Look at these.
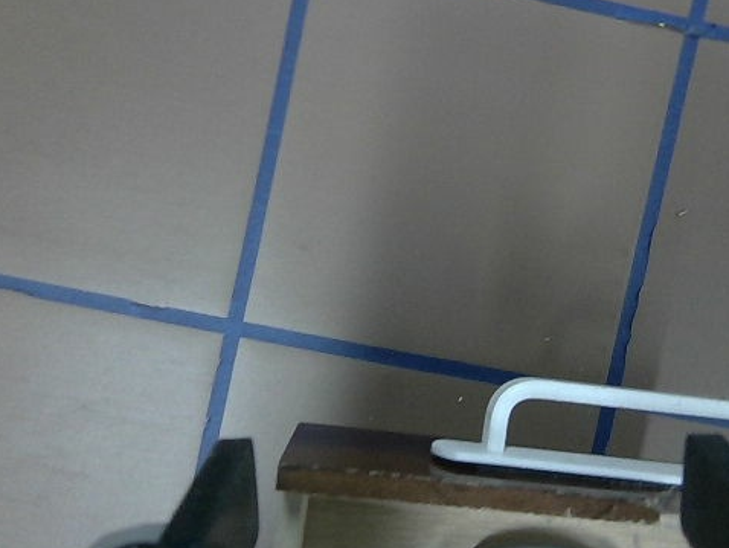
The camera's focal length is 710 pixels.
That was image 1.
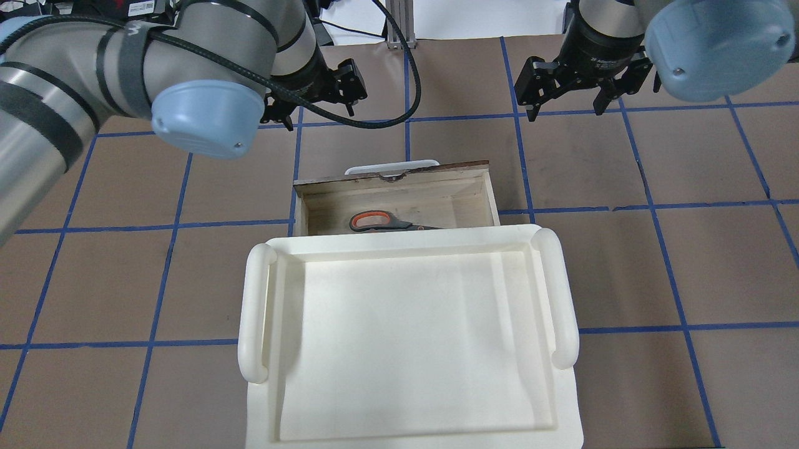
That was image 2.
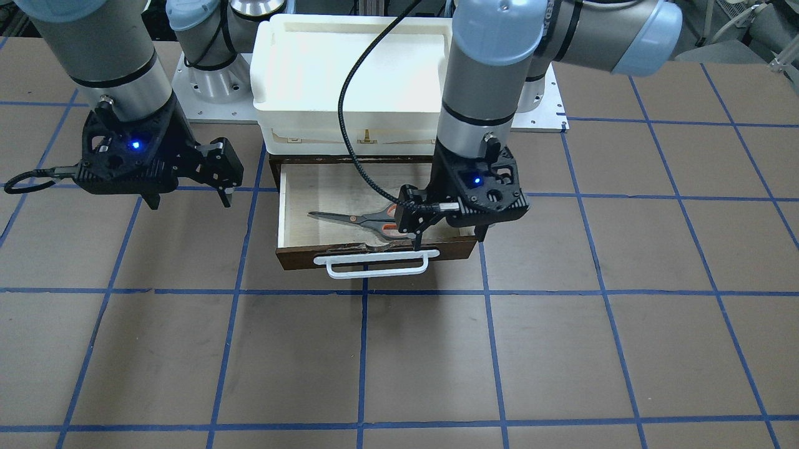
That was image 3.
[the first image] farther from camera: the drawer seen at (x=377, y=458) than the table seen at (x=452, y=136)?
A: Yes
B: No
B
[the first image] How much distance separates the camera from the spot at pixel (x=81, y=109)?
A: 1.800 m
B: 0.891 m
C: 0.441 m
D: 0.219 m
C
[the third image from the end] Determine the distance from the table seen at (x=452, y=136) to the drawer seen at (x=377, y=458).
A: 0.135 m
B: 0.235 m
B
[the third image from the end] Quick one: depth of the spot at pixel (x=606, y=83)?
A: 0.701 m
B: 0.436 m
B
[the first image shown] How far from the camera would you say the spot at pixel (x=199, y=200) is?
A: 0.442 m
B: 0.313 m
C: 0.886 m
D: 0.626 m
A
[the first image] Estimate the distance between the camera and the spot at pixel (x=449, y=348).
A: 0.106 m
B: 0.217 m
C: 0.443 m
C
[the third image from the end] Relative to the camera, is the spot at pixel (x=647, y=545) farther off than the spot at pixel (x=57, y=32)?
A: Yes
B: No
B
